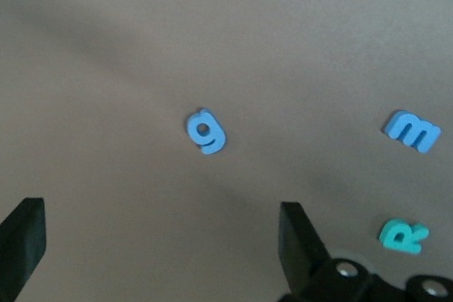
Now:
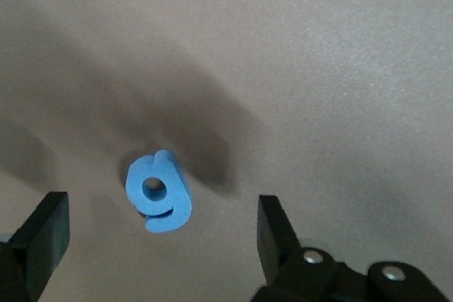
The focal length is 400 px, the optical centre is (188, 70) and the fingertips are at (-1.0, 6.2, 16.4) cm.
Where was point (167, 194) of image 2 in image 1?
[210, 132]
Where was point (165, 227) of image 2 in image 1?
[211, 150]
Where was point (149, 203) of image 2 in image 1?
[200, 138]
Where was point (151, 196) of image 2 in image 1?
[201, 134]
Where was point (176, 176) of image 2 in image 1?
[215, 122]
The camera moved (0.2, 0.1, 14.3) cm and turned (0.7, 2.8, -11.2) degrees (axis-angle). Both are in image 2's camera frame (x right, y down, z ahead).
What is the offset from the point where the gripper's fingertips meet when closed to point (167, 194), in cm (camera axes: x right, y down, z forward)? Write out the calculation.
Match in image 1: (210, 132)
Lens distortion: small
Corrected for the turn = (210, 132) rotated by (-0.7, -2.8, 11.2) degrees = (178, 138)
Shift in y = 138 - 194 = -56 px
Pixels from centre = 138 - 70 = 68 px
Depth = (focal length · move down - pixels from centre · move ahead) / shift = (400 · 0.1 - 68 · 14.3) / (-56) = (40 - 972.4) / (-56) = -932.4 / (-56) = 16.6 cm
Right of the camera = (x - centre x) · depth / focal length = (167 - 188) · 16.6 / 400 = -0.9 cm
Down from the camera = (y - centre y) · depth / focal length = (194 - 70) · 16.6 / 400 = 5.1 cm
Offset = (right, down, depth) - fingertips = (-0.9, 5.1, 16.6) - (-1.0, 6.2, 16.4) = (0.1, -1.1, 0.2) cm
Between the fingers? maybe
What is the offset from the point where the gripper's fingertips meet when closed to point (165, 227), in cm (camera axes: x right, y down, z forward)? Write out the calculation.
Match in image 1: (211, 150)
Lens distortion: small
Corrected for the turn = (211, 150) rotated by (-0.7, -2.8, 11.2) degrees = (175, 156)
Shift in y = 156 - 227 = -71 px
Pixels from centre = 156 - 70 = 86 px
Depth = (focal length · move down - pixels from centre · move ahead) / shift = (400 · 0.1 - 86 · 14.3) / (-71) = (40 - 1229.8) / (-71) = -1189.8 / (-71) = 16.8 cm
Right of the camera = (x - centre x) · depth / focal length = (165 - 188) · 16.8 / 400 = -1.0 cm
Down from the camera = (y - centre y) · depth / focal length = (227 - 70) · 16.8 / 400 = 6.6 cm
Offset = (right, down, depth) - fingertips = (-1.0, 6.6, 16.8) - (-1.0, 6.2, 16.4) = (0.0, 0.4, 0.4) cm
Between the fingers? yes
